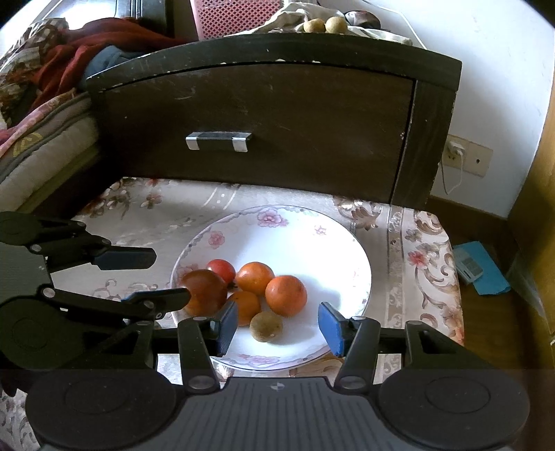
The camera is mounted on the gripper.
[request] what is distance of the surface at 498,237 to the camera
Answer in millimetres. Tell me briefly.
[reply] Roughly 617 mm from the viewpoint.
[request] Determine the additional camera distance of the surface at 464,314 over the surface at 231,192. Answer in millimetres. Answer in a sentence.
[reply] I'd say 165 mm.
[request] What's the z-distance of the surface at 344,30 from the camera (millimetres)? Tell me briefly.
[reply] 211 mm.
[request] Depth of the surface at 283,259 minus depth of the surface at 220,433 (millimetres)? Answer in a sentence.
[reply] The gap is 231 mm.
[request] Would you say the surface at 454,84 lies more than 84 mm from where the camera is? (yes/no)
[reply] Yes
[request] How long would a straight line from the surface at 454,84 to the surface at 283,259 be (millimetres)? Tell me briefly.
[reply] About 265 mm apart.
